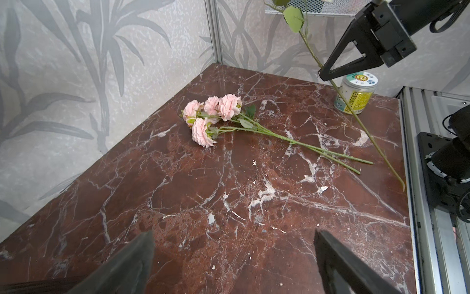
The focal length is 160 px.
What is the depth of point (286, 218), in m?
0.325
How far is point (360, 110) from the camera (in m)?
0.483
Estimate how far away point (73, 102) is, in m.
0.401
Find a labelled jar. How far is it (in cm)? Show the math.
Position in the image: (357, 92)
Opposite edges: (341, 84), (369, 99)
Apparent size = √((369 − 341)² + (99 − 84)²) = 32 px
Physical size ≈ 8.4 cm
Depth = focal length × physical size ÷ apparent size = 160 × 8.4 ÷ 32 = 42.0 cm
